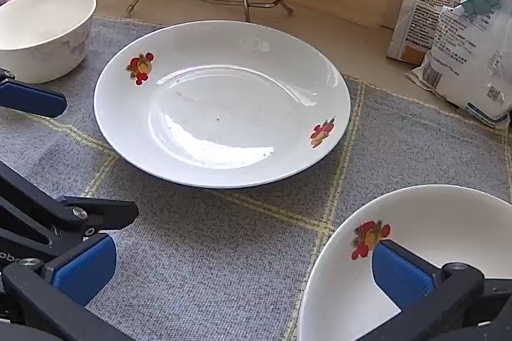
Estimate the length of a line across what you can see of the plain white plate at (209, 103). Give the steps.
True span ~ 17.5 cm
Edge pixels: (94, 104), (350, 104)
Apparent span = 350 - 94 = 256 px
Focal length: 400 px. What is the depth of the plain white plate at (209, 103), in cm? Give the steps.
Distance = focal length * true span / apparent span = 400 * 17.5 / 256 = 27.3 cm
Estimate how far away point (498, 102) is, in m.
0.29
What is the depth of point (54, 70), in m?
0.30
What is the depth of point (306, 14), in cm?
42.2
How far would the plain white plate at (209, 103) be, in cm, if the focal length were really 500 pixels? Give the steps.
Distance = focal length * true span / apparent span = 500 * 17.5 / 256 = 34.2 cm
